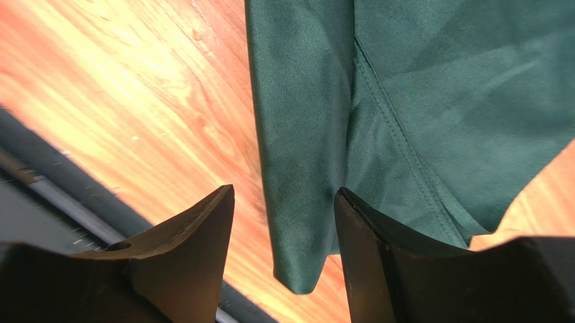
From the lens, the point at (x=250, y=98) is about 0.170 meters away.
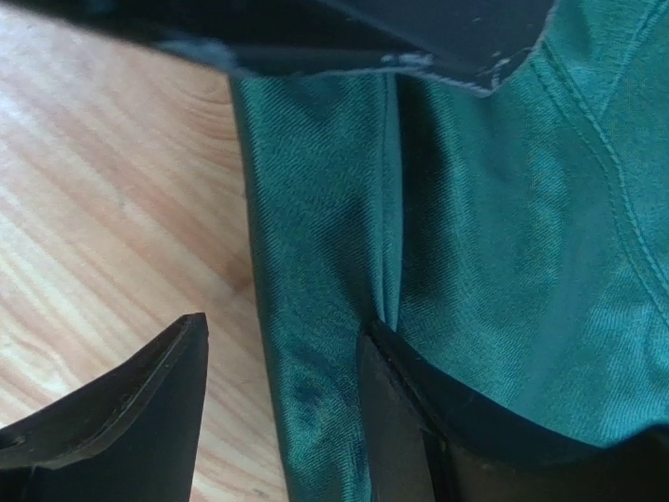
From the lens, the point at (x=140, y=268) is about 0.149 meters away.
